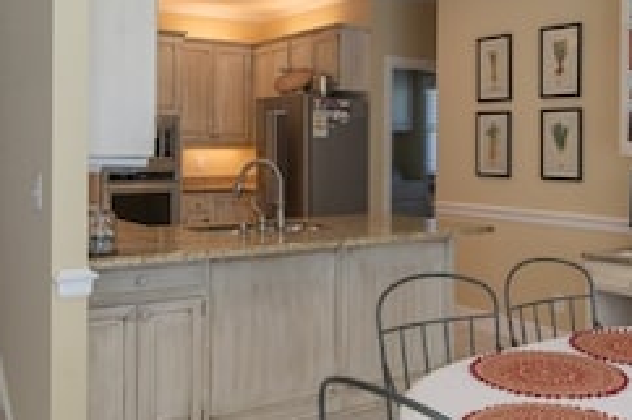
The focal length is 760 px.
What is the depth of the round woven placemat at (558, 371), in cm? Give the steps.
Opposite edges: (469, 370), (628, 379)
Actual size ~ 40.2 cm
Size in pixels = sqrt((628 - 469)**2 + (379 - 370)**2) = 159 px
Distance from the camera = focal length * actual size / size in pixels = 760 * 40.2 / 159 = 192.2 cm
